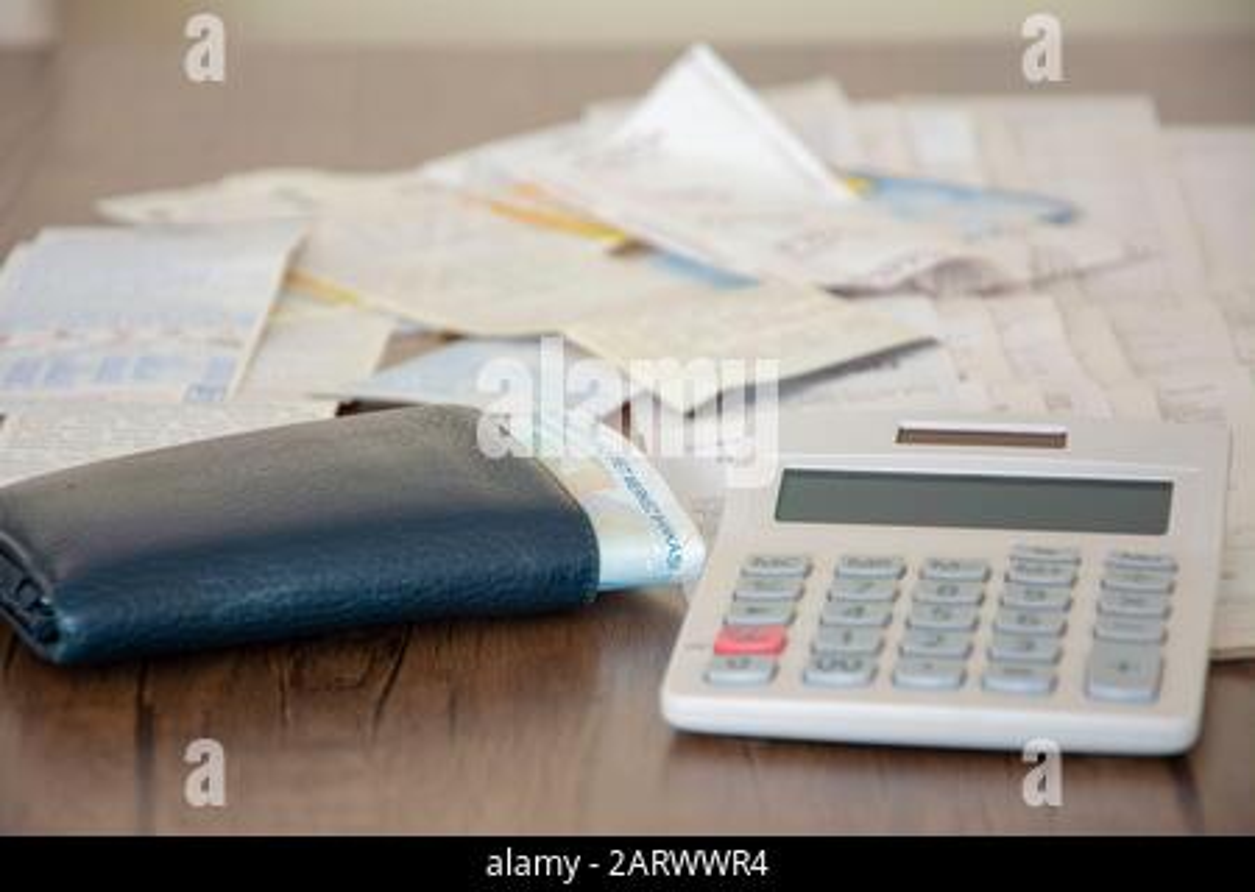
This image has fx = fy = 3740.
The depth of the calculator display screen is 79.9 centimeters.
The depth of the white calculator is 76.0 centimeters.
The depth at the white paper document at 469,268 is 109.9 centimeters.
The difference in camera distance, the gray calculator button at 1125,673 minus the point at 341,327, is -31.3 centimeters.
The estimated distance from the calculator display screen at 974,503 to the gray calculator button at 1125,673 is 8.2 centimeters.
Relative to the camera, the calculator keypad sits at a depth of 74.6 centimeters.
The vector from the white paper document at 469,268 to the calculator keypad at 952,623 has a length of 38.0 centimeters.
